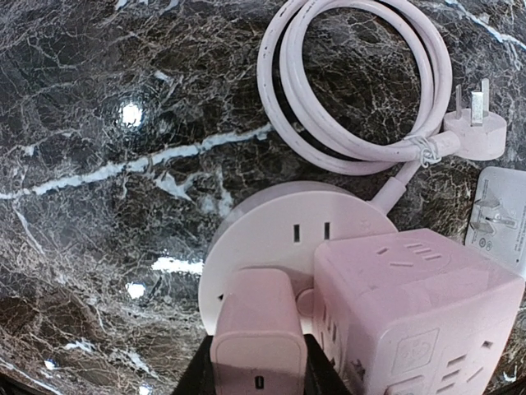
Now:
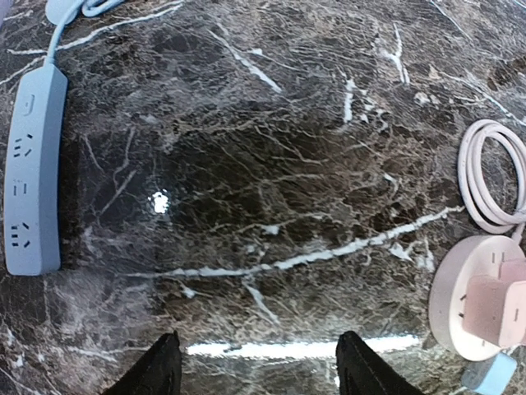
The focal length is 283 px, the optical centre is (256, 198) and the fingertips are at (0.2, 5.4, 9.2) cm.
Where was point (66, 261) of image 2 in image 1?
out of view
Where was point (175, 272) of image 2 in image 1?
out of view
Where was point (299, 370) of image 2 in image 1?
[72, 310]
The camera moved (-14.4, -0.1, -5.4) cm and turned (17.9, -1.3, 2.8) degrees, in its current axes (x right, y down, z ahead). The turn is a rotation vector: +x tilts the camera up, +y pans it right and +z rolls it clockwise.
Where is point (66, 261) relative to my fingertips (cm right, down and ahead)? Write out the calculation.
In image 1: out of view, so can't triangulate
Estimated depth ≈ 18.3 cm
Right of the camera ≈ -14.9 cm
Down from the camera ≈ 4.9 cm
From the fingertips = (right, down, depth) − fingertips = (-14.9, 4.9, 18.3) − (0.2, 5.4, 9.2) = (-15.1, -0.5, 9.1) cm
Between the fingers? no
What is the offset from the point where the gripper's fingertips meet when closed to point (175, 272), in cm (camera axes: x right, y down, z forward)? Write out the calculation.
In image 1: out of view, so can't triangulate
Estimated depth ≈ 18.4 cm
Right of the camera ≈ -5.5 cm
Down from the camera ≈ 5.1 cm
From the fingertips = (right, down, depth) − fingertips = (-5.5, 5.1, 18.4) − (0.2, 5.4, 9.2) = (-5.7, -0.3, 9.2) cm
Between the fingers? no
